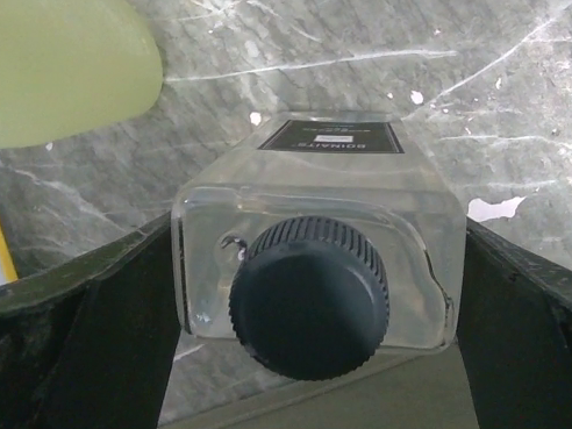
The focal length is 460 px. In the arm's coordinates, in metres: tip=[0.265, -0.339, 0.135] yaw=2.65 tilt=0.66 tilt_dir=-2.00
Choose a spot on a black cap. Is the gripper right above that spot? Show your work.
Black cap: at (315, 280)
Going straight down, the gripper lands at: (326, 218)
Gap right in the image ≈ 0.001 m
Gap up in the image ≈ 0.006 m (as if seen from straight overhead; perspective puts the point's pixel below the landing spot)
Image right, in the arm's axes = (cos(yaw), sin(yaw)) = (cos(2.65), sin(2.65)) = (-0.882, 0.472)
Image up, in the arm's axes = (-sin(yaw), cos(yaw)) = (-0.472, -0.882)
Move = gap right × image right + gap up × image up = 0.001 × (-0.882, 0.472) + 0.006 × (-0.472, -0.882) = (-0.004, -0.005) m
Target = tip + move = (0.265, -0.339) + (-0.004, -0.005) = (0.261, -0.344) m
Length of the move = √((-0.004)² + (-0.005)²) = 0.006 m
Lined up (within 0.02 m)? 0.006 < 0.02, so yes
